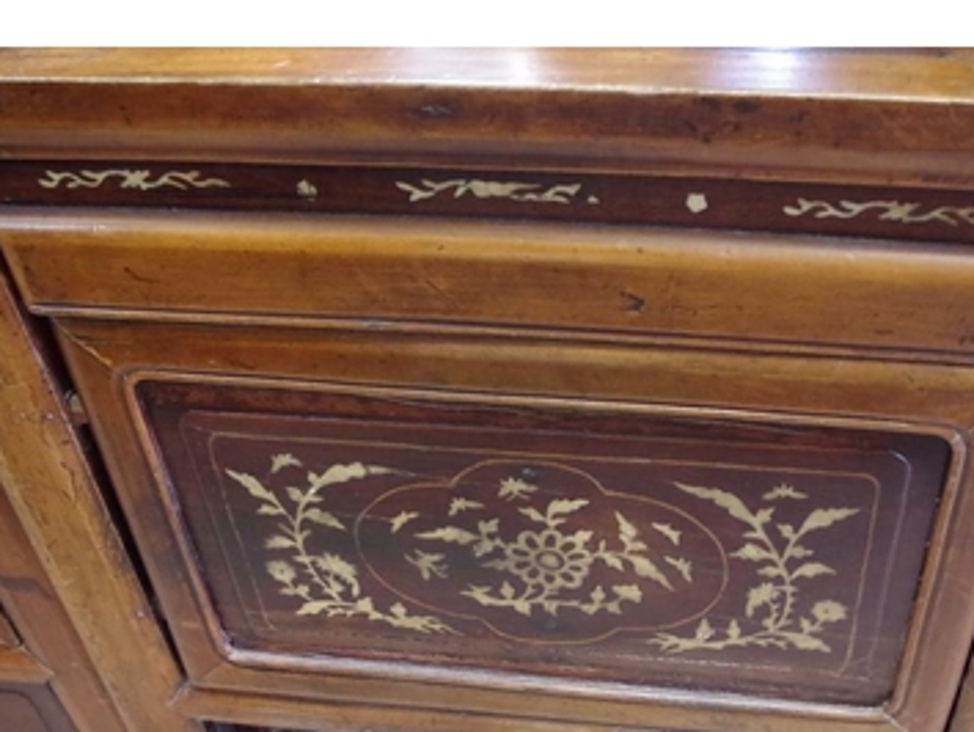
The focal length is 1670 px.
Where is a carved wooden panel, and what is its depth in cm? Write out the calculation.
Pixel: (557, 537)
Endpoints: (177, 499), (920, 571)
Span in pixels = √((920 - 177)² + (571 - 499)²) = 746 px
Real span ≈ 47.4 cm
Distance = focal length × real span / span in pixels = 1670 × 47.4 / 746 = 106.1 cm
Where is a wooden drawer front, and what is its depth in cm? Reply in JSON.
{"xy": [532, 279], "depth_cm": 93.6}
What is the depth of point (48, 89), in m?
0.899
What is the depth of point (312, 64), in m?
0.896
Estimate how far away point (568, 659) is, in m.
1.131
